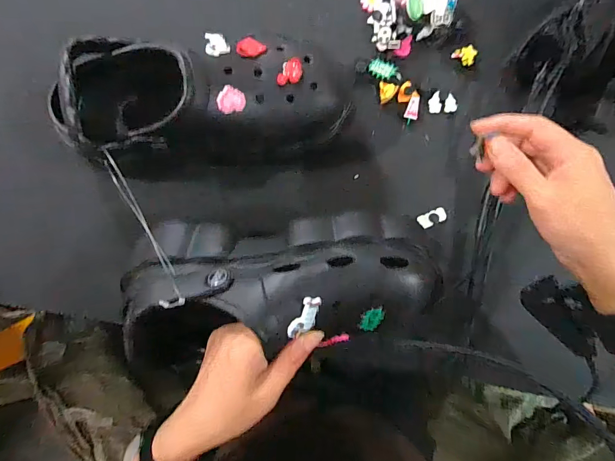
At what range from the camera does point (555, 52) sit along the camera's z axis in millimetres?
348

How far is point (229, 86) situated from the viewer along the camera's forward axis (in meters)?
0.293

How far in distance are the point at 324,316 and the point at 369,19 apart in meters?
0.339

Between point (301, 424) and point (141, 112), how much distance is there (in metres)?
0.434

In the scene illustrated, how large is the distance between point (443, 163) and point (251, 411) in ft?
1.048

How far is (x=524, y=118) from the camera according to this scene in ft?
0.851

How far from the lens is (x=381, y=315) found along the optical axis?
0.903 feet

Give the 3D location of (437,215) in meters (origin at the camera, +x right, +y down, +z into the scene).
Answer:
(0.142, -0.016, 0.388)

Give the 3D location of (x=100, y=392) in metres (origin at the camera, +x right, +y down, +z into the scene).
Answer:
(-0.359, 0.281, 0.616)

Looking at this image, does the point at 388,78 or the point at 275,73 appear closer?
the point at 275,73

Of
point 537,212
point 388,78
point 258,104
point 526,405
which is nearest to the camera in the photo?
point 537,212

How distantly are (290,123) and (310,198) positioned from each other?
0.094 m

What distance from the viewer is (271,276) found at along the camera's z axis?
264 mm

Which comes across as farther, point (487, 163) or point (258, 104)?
point (258, 104)

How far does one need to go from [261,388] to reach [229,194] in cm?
20.2

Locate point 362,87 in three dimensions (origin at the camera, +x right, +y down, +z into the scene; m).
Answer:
(0.061, -0.159, 0.397)

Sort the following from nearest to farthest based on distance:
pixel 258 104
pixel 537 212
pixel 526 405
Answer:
pixel 537 212, pixel 258 104, pixel 526 405

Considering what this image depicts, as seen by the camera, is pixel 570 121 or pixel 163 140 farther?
pixel 570 121

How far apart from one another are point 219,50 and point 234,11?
4.81 inches

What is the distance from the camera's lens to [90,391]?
614mm

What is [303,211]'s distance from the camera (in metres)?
0.394

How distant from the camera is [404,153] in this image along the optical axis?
1.316 feet

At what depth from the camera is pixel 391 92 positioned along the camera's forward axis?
0.392 m
